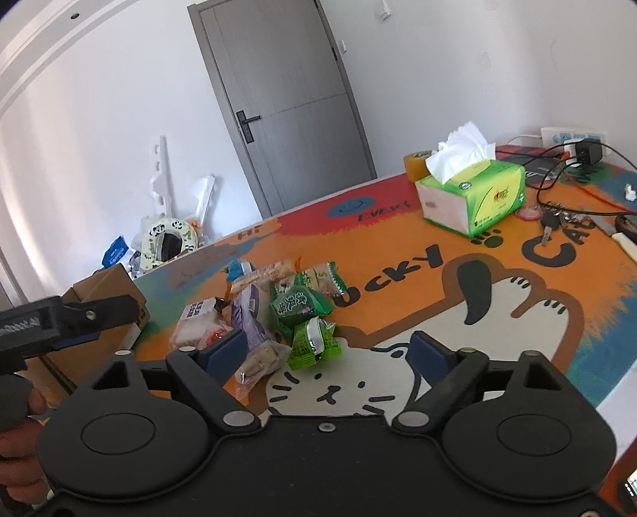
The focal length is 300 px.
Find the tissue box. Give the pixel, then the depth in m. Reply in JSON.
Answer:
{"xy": [474, 199], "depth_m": 0.307}

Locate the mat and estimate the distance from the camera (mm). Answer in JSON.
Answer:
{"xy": [398, 255], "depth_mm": 355}

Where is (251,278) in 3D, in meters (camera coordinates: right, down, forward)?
(-0.094, 0.020, 0.364)

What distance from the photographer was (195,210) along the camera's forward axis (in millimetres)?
1900

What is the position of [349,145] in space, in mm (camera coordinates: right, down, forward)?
(156, -825, 1992)

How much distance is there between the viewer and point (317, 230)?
50.6 cm

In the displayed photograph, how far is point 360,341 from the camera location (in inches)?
9.82

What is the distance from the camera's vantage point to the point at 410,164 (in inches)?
22.39

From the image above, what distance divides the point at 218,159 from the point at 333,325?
189.3 centimetres

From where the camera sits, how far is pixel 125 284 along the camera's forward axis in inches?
14.00

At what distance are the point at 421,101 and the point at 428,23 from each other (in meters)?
0.377

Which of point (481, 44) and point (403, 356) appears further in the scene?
point (481, 44)

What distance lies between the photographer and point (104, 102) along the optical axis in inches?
56.20

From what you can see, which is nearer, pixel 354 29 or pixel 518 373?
pixel 518 373

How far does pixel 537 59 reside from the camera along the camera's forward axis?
0.466 metres

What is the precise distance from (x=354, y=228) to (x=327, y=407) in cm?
31.0

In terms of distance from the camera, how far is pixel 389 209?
0.488 m

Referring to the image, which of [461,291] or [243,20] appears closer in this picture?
[461,291]

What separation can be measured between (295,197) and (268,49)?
1.090m
